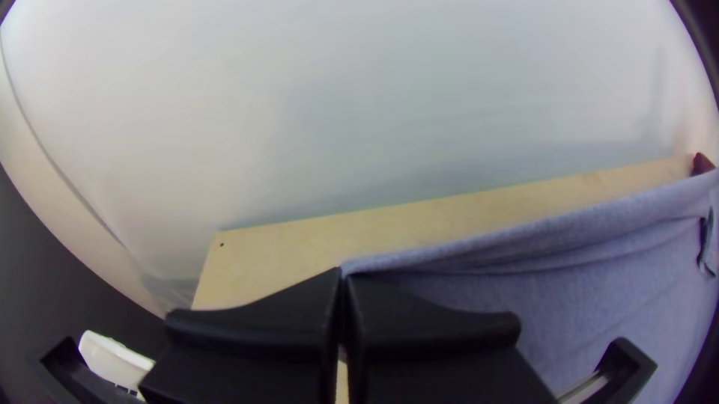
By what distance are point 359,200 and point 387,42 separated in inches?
8.17

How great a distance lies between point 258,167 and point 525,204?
339 mm

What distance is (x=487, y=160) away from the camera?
0.983 feet

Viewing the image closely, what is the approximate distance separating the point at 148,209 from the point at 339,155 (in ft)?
1.16

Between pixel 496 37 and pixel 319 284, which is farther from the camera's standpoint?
pixel 496 37

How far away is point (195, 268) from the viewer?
499mm

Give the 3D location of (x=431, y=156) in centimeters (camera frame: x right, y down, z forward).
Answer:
(11.0, -6.2, 30.0)

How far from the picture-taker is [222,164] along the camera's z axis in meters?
0.31

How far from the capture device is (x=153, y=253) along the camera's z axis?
47.7cm

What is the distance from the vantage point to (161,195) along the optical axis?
1.124 feet

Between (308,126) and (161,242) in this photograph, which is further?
(161,242)

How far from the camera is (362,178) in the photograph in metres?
0.33

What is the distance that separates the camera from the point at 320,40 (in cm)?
20.2

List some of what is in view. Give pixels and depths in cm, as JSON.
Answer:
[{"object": "pale wall", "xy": [374, 97], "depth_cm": 24.7}, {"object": "tabletop", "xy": [299, 248], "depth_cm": 32.2}]

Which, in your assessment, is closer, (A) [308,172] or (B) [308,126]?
(B) [308,126]

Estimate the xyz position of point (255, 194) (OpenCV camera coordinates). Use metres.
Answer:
(-0.118, -0.018, 0.343)

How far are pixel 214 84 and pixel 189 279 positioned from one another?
0.50m

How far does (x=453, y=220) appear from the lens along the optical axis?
0.930ft
